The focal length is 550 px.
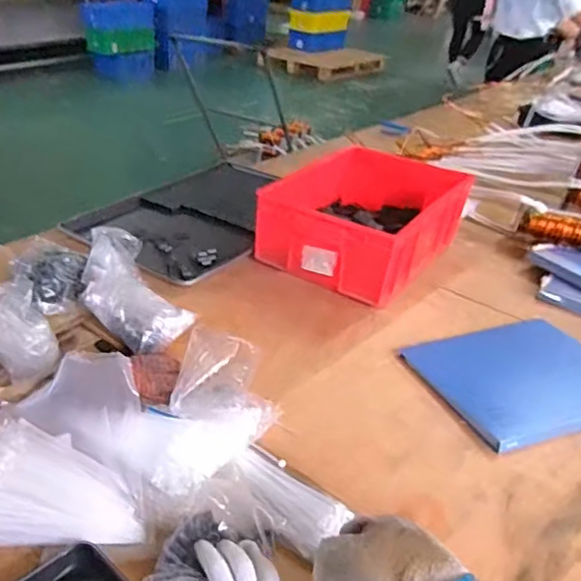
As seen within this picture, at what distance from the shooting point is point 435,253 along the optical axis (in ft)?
4.191

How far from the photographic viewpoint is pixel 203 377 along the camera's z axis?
772 millimetres

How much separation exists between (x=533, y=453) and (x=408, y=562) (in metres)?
0.373

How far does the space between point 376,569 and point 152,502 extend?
0.285 meters

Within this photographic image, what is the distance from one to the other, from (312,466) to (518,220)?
900mm

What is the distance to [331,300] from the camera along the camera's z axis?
3.501ft

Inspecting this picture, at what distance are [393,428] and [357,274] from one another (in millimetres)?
353

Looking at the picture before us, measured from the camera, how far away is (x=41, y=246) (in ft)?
3.446

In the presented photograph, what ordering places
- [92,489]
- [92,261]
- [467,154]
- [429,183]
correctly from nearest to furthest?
[92,489], [92,261], [429,183], [467,154]

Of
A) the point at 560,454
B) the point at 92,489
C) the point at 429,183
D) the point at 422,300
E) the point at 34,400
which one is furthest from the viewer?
the point at 429,183

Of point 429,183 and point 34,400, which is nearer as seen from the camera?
point 34,400

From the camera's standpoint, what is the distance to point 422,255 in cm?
121.5

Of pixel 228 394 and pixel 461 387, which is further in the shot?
pixel 461 387

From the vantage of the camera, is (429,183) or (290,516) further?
(429,183)

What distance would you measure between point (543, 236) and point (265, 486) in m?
0.937

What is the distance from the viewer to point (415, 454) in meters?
0.740

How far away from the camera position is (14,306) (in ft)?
2.524

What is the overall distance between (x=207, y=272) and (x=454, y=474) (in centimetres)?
60.4

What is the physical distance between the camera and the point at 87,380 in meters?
0.685

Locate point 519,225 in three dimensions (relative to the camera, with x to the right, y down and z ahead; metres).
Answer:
(0.500, -0.127, 1.355)

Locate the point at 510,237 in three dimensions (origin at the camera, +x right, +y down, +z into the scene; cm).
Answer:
(50.3, -10.6, 141.0)

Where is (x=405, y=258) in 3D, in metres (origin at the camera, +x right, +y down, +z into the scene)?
(0.203, -0.048, 1.077)

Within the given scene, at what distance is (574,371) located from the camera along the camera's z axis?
957 mm
